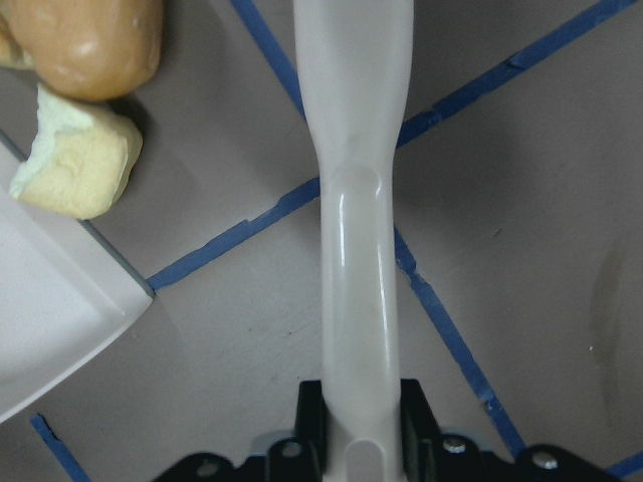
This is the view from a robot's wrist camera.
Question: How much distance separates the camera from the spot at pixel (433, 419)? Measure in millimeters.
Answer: roughly 130mm

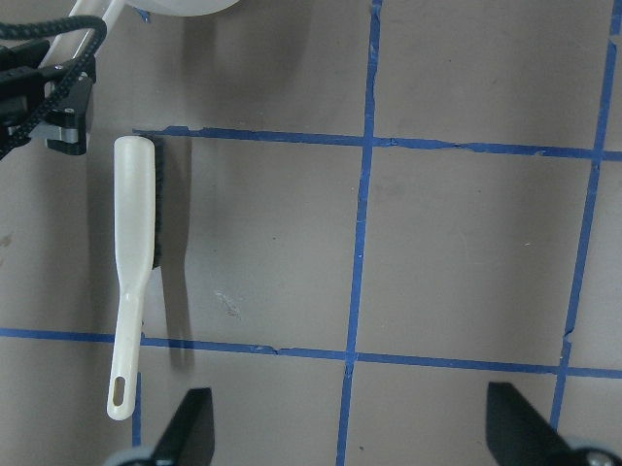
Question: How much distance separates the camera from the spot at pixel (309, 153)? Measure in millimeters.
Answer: roughly 478mm

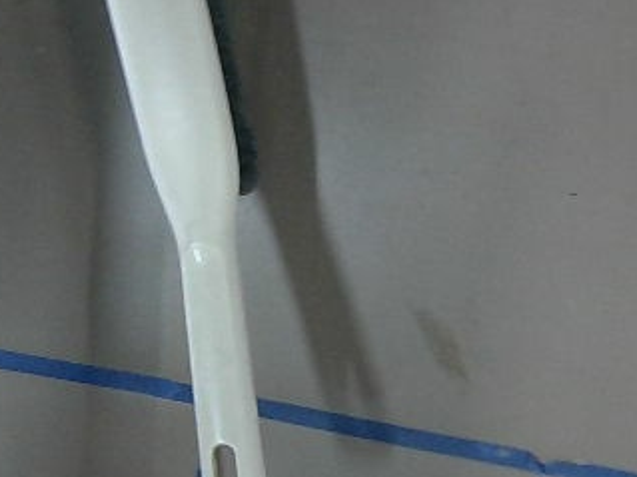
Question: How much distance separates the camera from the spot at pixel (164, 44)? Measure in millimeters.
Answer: roughly 370mm

